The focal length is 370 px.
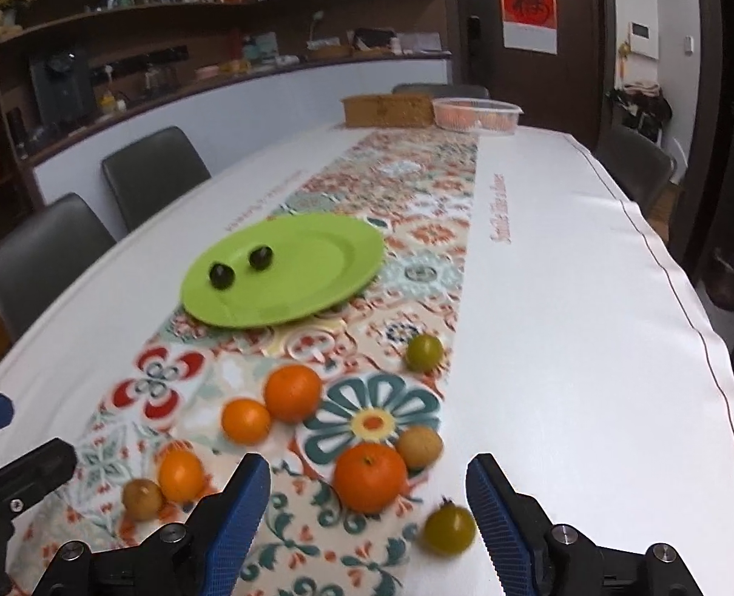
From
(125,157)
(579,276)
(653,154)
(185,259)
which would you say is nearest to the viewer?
(579,276)

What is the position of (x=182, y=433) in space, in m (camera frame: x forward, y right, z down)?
(0.239, -0.138, 0.095)

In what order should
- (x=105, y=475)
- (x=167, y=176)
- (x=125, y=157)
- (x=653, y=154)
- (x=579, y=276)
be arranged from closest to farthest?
(x=105, y=475)
(x=579, y=276)
(x=653, y=154)
(x=125, y=157)
(x=167, y=176)

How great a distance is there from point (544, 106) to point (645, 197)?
1.912 m

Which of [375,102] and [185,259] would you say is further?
[375,102]

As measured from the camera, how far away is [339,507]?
18.8 centimetres

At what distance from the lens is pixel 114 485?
20.2 centimetres

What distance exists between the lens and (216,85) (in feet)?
4.486

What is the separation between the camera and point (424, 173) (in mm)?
634

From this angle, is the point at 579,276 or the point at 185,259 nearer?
the point at 579,276

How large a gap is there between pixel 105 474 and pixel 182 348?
0.139m

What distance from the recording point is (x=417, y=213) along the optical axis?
1.622 feet

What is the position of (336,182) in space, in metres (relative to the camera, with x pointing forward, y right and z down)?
(0.631, -0.052, -0.203)

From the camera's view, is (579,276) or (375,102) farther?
(375,102)

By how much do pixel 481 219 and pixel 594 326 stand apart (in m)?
0.224

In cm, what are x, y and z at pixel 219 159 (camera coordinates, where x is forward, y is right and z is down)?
(146.0, -62.9, -62.2)

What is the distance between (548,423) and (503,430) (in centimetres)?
3.4

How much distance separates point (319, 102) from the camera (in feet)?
6.388

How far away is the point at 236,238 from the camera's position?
0.445m

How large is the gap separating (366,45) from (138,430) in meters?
2.237

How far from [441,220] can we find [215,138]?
1.345 m

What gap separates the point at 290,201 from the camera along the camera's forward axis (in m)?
0.582

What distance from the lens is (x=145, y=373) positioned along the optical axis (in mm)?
294
